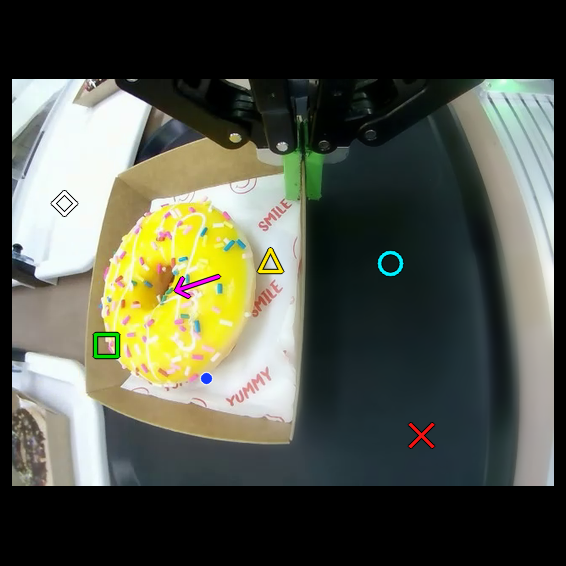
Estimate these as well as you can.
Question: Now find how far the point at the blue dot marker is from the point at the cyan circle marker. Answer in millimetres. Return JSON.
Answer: {"answer_mm": 120}

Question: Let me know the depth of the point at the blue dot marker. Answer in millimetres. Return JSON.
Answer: {"answer_mm": 145}

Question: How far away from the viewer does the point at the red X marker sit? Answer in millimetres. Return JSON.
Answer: {"answer_mm": 140}

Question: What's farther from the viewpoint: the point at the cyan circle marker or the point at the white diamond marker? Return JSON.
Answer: {"answer": "point at the white diamond marker"}

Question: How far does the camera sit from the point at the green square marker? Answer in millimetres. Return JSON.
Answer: {"answer_mm": 157}

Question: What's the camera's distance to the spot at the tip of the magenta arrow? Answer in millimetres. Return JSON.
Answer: {"answer_mm": 130}

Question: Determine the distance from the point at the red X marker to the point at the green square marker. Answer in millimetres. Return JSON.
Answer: {"answer_mm": 186}

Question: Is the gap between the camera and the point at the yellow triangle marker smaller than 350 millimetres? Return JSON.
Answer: {"answer": true}

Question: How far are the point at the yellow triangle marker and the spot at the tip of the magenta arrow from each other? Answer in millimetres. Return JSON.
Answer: {"answer_mm": 48}

